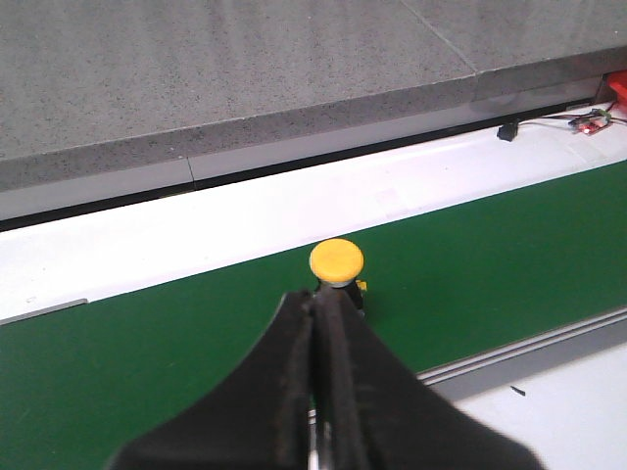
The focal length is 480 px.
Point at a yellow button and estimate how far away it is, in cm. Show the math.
Pixel: (336, 259)
Endpoints: (310, 260), (362, 260)
Size in pixels = 362 - 310 = 52 px
Actual size ≈ 3.5 cm
Depth = focal length × actual size / size in pixels = 480 × 3.5 / 52 = 32.3 cm
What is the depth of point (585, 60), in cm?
62.9
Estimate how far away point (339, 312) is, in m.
0.10
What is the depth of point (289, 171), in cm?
62.9
